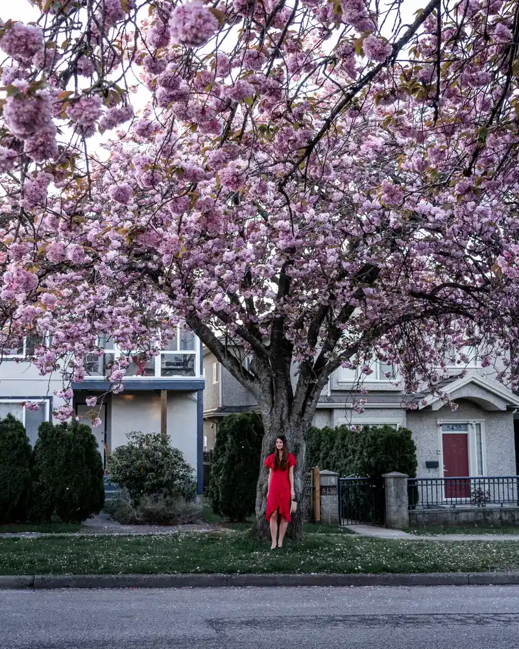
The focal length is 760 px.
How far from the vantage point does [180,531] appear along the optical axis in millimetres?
15547

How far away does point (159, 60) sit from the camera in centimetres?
595

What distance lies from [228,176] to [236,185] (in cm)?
10

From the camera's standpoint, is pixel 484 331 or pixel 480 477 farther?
pixel 480 477

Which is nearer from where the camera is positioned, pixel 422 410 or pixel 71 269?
pixel 71 269

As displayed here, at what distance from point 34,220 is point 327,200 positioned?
17.0 feet

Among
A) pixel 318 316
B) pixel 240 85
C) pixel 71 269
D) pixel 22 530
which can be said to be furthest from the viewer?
pixel 22 530

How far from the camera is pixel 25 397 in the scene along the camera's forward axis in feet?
72.6

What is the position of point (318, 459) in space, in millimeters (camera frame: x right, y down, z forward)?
(1666, 3839, 21703)

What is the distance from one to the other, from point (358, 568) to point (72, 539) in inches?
211

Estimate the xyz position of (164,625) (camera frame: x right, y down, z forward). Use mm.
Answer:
(-889, 2819, 7152)

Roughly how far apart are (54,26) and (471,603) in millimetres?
7416

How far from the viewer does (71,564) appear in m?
10.5

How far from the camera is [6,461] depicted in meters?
16.7

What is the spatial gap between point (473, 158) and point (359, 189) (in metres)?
4.65

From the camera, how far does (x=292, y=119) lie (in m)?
6.95

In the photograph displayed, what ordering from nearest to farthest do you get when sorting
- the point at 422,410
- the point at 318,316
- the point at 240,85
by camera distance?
the point at 240,85
the point at 318,316
the point at 422,410

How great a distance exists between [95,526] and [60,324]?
6330mm

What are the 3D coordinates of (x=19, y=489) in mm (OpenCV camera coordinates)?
(-5201, 3573, 16547)

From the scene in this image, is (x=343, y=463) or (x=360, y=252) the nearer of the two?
(x=360, y=252)

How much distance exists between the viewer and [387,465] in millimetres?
17766

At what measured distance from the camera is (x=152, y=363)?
2345 centimetres

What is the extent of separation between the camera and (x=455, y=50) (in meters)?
6.79
